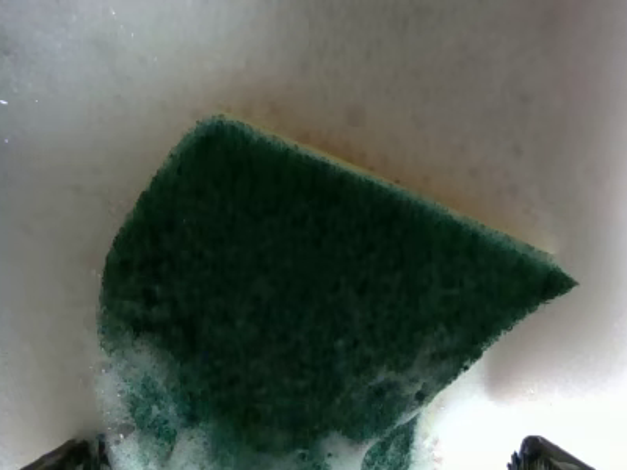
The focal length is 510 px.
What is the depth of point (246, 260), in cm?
8.1
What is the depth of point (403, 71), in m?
0.080
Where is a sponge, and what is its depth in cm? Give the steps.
Pixel: (314, 292)
Edge pixels: (143, 441), (401, 189)
Size in the image = √((401 − 143)² + (441 − 189)²) = 361 px
Actual size ≈ 6.4 cm
Depth = focal length × actual size / size in the image = 510 × 6.4 / 361 = 9.0 cm
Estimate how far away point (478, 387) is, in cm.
10.2
